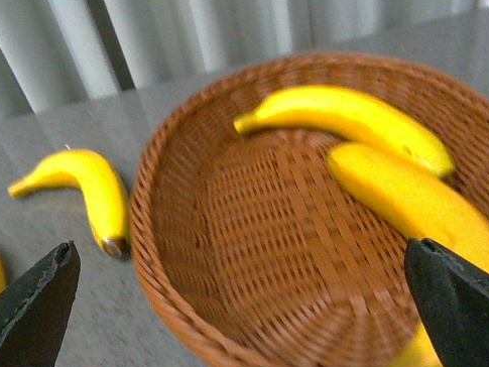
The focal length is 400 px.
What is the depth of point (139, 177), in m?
0.306
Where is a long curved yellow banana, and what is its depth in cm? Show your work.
Location: (353, 114)
Edges: (260, 103), (442, 143)
Span in pixels = sqrt((442 - 260)**2 + (143 - 103)**2) = 186 px
Actual span ~ 16.2 cm
Depth = focal length * actual span / span in pixels = 400 * 16.2 / 186 = 34.8 cm
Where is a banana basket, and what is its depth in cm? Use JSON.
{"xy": [270, 271], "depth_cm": 27.0}
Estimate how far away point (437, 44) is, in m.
0.508
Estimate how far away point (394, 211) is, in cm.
26.1
